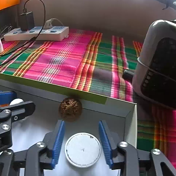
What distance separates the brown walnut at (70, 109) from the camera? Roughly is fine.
I'd say 0.13 meters.

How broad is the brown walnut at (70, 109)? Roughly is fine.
Roughly 0.03 meters.

